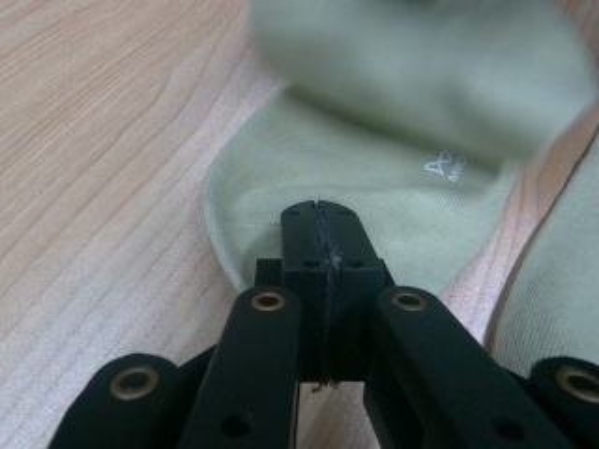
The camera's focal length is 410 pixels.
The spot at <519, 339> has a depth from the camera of 4in.
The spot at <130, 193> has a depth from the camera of 5in.
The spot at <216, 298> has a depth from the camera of 4in.
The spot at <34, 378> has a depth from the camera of 4in.
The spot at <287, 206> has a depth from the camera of 4in.
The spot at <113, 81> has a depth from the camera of 5in.
